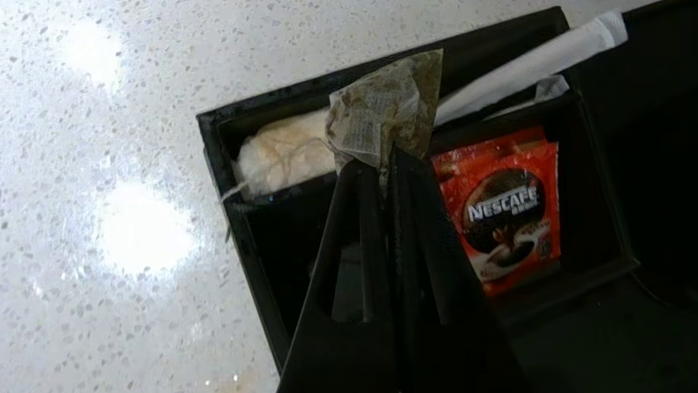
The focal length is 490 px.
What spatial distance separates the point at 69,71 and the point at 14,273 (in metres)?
0.114

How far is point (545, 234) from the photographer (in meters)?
0.244

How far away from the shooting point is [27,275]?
0.248 meters

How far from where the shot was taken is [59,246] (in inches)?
9.92

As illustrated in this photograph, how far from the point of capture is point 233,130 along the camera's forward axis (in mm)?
186

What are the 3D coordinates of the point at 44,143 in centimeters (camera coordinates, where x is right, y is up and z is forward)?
(-16.6, 2.9, 26.2)

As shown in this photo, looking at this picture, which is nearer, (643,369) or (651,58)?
(643,369)

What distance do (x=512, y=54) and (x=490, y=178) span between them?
0.056 meters

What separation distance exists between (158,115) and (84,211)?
0.065 m

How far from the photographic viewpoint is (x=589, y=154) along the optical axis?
0.708ft

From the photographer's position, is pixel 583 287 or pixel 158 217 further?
pixel 158 217

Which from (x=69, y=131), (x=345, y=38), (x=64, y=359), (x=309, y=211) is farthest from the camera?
(x=345, y=38)

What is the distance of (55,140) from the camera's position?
0.263 m

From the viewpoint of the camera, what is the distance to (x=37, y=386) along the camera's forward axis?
23.8cm

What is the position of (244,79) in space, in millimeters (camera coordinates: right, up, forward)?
(-61, 68, 281)

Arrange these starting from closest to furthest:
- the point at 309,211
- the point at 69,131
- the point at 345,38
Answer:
1. the point at 309,211
2. the point at 69,131
3. the point at 345,38

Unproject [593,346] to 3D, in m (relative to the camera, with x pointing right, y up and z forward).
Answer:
(0.128, -0.079, 0.259)

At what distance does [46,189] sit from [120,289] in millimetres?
68

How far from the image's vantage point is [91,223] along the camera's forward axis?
0.840ft

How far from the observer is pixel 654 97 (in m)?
0.304

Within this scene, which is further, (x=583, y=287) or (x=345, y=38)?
(x=345, y=38)

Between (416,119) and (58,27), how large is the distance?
251 millimetres

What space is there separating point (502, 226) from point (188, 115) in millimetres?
178
